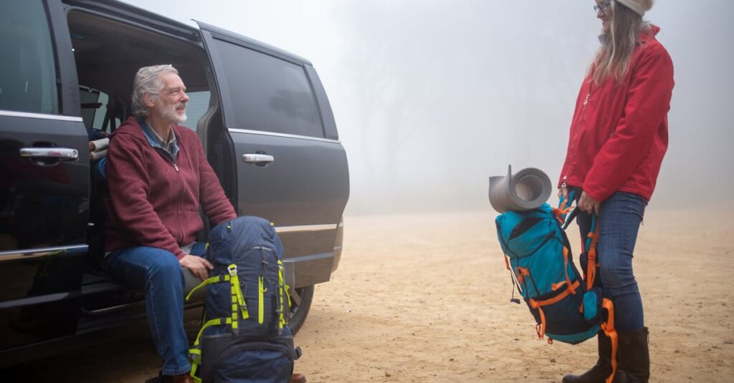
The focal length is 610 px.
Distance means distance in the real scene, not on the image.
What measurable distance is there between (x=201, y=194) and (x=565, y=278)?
6.50ft

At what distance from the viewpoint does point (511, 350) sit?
3984 mm

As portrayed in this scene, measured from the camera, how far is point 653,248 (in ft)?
32.1

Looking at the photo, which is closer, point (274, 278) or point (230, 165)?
point (274, 278)

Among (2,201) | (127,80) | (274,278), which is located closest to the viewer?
(2,201)

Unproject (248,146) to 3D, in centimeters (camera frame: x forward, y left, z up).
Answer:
(369, 72, 27)

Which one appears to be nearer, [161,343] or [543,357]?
[161,343]

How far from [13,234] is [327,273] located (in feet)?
7.27

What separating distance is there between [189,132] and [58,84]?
84 centimetres

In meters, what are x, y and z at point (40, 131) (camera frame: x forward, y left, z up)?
(2.56, 1.37, 0.25)

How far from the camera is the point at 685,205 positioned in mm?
25031

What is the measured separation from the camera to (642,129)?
9.29 feet

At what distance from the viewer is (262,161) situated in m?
3.73

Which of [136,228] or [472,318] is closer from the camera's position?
[136,228]

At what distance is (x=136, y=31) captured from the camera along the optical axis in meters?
3.61

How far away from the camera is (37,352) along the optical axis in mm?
2588

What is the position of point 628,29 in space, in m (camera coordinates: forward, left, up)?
(2.95, -1.26, 0.78)

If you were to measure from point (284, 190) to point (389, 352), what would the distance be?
4.12 feet

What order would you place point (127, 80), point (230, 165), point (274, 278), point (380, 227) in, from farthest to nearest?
point (380, 227)
point (127, 80)
point (230, 165)
point (274, 278)

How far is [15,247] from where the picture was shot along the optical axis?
8.06 ft

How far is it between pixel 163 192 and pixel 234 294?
76 centimetres

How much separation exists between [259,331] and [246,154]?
1.29 metres

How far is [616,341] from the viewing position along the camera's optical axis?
114 inches
